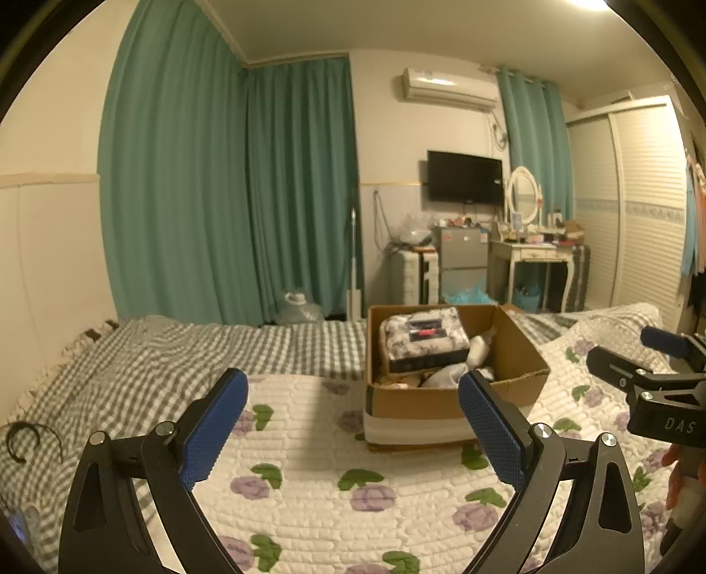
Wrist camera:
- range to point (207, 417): 0.07 m
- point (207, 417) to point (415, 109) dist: 2.50 m
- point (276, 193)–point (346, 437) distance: 2.13 m
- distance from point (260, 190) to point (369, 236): 0.98 m
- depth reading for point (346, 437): 0.32 m
